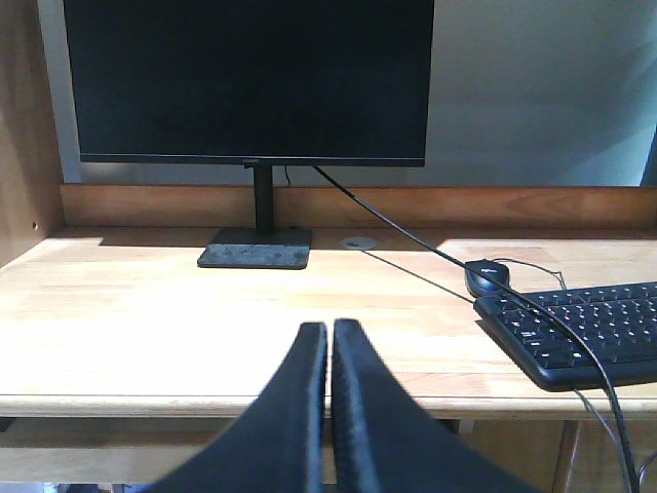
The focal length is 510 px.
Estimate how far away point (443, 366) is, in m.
0.554
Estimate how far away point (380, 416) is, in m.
0.077
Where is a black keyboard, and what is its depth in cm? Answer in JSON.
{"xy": [584, 329], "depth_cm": 57.5}
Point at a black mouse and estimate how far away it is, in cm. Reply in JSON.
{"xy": [491, 272], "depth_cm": 71.5}
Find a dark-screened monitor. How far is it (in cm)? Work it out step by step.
Pixel: (245, 78)
Opposite edges: (77, 134), (426, 134)
Apparent size = 426 − 77 = 349 px
True size ≈ 54.4 cm
Distance = focal length × true size ÷ apparent size = 510 × 54.4 ÷ 349 = 79.5 cm
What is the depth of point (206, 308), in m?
0.659
